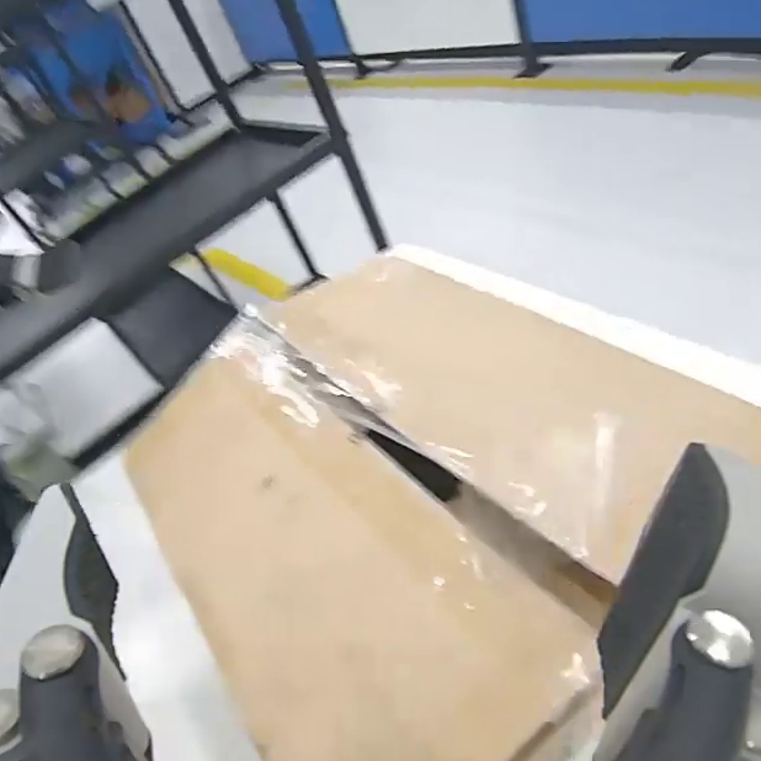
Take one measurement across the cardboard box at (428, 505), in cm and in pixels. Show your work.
True size ≈ 23.3 cm
Endpoints: (248, 723), (574, 330)
Apparent size = √((574 − 248)² + (723 − 330)²) = 511 px
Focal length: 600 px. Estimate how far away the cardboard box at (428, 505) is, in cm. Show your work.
Depth = focal length × true size / apparent size = 600 × 23.3 / 511 = 27.4 cm
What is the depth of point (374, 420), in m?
0.309
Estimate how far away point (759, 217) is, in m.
1.508
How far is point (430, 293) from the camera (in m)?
0.365
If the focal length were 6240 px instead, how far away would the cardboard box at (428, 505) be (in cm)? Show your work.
Depth = focal length × true size / apparent size = 6240 × 23.3 / 511 = 284.5 cm
